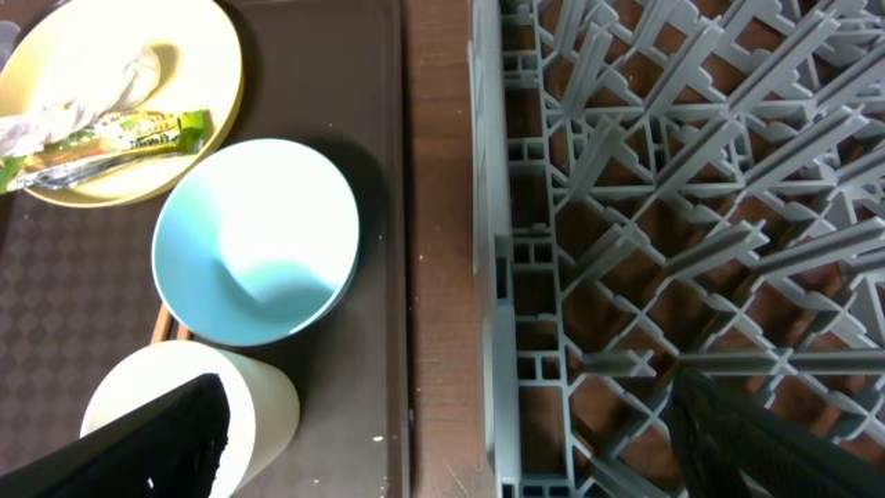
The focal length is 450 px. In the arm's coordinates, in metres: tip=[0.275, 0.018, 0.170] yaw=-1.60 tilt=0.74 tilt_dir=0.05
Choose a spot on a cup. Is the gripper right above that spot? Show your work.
Cup: at (262, 403)
Spot straight below the gripper: (462, 396)
Error right in the picture ≈ -0.090 m
Error up in the picture ≈ -0.003 m
Picture right, in the arm's axes = (cos(yaw), sin(yaw)) = (cos(-1.60), sin(-1.60)) = (-0.029, -1.000)
Picture up, in the arm's axes = (-sin(yaw), cos(yaw)) = (1.000, -0.029)
Move = error right × picture right + error up × picture up = -0.090 × (-0.029, -1.000) + (-0.003) × (1.000, -0.029) = (0.000, 0.090) m
Goal = tip + move = (0.275, 0.018) + (0.000, 0.090) = (0.275, 0.108) m
Length of the move = √(0.000² + 0.090²) = 0.090 m
Lined up (within 0.02 m)? 0.090 ≥ 0.02, so no
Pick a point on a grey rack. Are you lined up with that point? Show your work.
Grey rack: at (692, 208)
Spot straight below the gripper: (462, 396)
Error right in the picture ≈ 0.140 m
Error up in the picture ≈ 0.108 m
Picture right, in the arm's axes = (cos(yaw), sin(yaw)) = (cos(-1.60), sin(-1.60)) = (-0.029, -1.000)
Picture up, in the arm's axes = (-sin(yaw), cos(yaw)) = (1.000, -0.029)
Move = error right × picture right + error up × picture up = 0.140 × (-0.029, -1.000) + 0.108 × (1.000, -0.029) = (0.104, -0.143) m
Goal = tip + move = (0.275, 0.018) + (0.104, -0.143) = (0.379, -0.125) m
Length of the move = √(0.104² + (-0.143)²) = 0.177 m
Lined up (within 0.02 m)? 0.177 ≥ 0.02, so no
